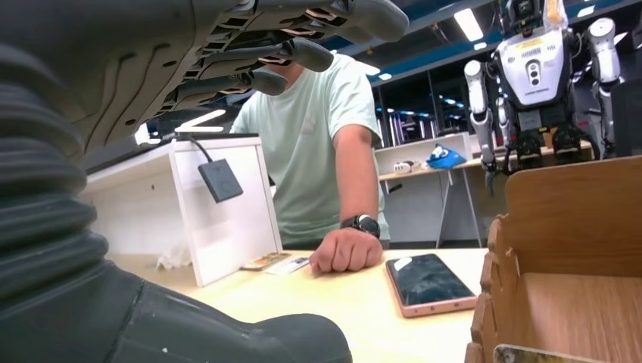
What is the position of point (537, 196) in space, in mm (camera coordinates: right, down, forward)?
(116, 7, 175)

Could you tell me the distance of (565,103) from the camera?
1683mm

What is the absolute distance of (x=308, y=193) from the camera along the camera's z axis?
0.897m

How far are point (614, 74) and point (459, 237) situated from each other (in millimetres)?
1723

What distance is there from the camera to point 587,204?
0.164 metres

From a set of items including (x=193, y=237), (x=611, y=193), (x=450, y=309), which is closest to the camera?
(x=611, y=193)

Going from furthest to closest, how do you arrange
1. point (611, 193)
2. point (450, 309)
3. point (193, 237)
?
1. point (193, 237)
2. point (450, 309)
3. point (611, 193)

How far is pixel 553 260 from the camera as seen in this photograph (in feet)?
0.580

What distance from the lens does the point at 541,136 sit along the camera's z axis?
5.883 feet

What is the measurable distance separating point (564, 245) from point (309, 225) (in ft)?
2.470

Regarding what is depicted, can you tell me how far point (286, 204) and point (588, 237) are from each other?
0.790 m

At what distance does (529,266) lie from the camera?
0.184m

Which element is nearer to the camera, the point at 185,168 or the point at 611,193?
the point at 611,193

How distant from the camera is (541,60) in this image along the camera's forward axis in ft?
5.588

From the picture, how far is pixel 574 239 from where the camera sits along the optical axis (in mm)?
170

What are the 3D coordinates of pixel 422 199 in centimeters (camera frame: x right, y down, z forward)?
(92.5, 14.4, 303.7)

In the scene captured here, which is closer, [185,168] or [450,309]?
[450,309]

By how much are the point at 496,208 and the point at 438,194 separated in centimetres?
47.9

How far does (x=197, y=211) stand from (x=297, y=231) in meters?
0.403

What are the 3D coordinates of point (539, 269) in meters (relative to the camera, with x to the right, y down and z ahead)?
(0.121, 0.048, 0.182)

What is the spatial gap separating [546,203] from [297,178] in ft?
2.449

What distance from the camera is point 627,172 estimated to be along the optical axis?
0.153m
